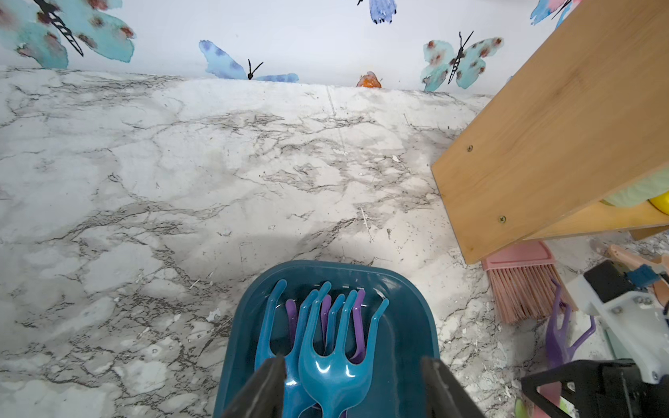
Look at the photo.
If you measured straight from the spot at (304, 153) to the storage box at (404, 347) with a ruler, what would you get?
Approximately 253 millimeters
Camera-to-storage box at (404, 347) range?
Approximately 255 millimeters
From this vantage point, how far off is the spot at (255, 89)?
Approximately 410 millimeters
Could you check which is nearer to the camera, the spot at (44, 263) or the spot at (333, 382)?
The spot at (333, 382)
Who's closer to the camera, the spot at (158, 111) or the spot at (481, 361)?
The spot at (481, 361)
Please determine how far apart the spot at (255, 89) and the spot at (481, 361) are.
Approximately 445 millimeters
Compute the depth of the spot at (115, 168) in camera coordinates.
Approximately 308 millimeters
